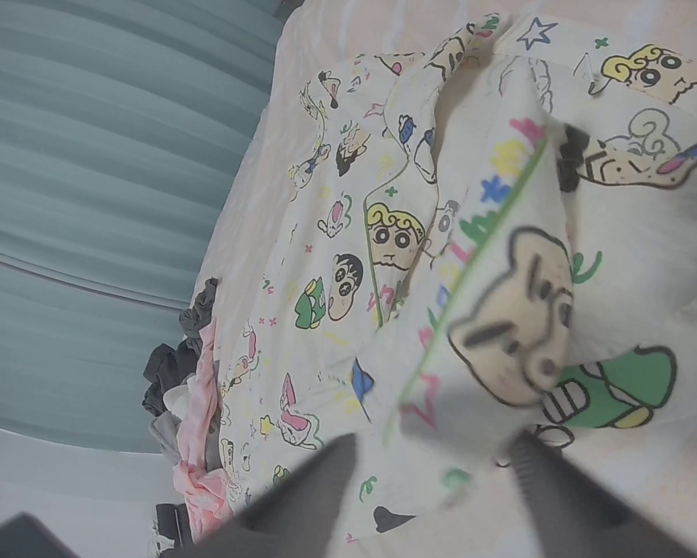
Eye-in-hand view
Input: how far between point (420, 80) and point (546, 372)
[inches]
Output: 6.8 in
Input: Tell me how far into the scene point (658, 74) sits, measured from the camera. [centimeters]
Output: 6.2 cm
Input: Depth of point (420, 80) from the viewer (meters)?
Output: 0.156 m
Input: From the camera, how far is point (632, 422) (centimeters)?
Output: 5.1 cm
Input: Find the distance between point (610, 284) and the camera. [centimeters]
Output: 5.8 cm
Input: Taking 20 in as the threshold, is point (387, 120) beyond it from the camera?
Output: nope
